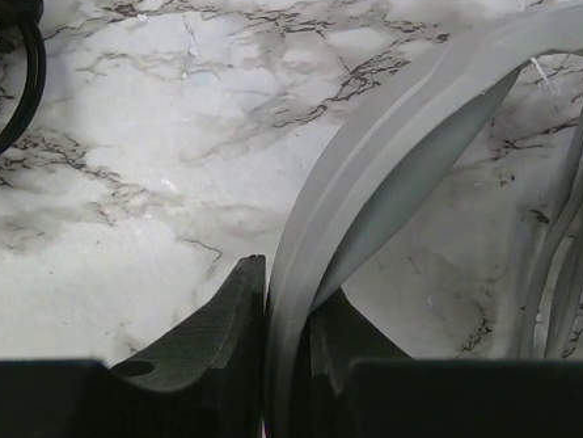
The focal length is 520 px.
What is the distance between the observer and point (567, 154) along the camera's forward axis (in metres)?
0.189

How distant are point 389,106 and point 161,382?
0.071 metres

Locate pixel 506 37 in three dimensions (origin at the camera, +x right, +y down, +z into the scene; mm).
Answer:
(44, -37, 103)

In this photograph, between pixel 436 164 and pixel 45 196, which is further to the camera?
pixel 45 196

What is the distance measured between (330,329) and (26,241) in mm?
146

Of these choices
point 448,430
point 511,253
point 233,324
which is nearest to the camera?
point 448,430

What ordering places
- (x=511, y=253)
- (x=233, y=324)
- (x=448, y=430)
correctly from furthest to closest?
1. (x=511, y=253)
2. (x=233, y=324)
3. (x=448, y=430)

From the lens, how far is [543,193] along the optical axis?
19.0 cm

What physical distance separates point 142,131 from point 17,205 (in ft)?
0.175

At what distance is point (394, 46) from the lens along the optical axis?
0.630 feet

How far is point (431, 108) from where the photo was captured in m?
0.098

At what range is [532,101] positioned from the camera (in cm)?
19.0

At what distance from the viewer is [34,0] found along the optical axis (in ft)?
0.615

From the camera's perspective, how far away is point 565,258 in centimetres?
18.8

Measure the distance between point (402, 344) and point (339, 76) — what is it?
0.336ft

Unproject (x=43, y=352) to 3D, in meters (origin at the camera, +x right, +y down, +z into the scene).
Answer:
(-0.091, 0.049, 0.192)

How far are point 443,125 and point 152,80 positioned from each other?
0.127 metres

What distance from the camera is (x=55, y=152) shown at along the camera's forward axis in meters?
0.193

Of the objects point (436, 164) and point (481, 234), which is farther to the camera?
point (481, 234)

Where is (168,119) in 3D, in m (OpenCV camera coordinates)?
(-0.046, -0.037, 0.193)

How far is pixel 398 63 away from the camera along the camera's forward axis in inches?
7.55

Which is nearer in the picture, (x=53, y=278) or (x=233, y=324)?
(x=233, y=324)

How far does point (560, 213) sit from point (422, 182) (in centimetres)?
10.7
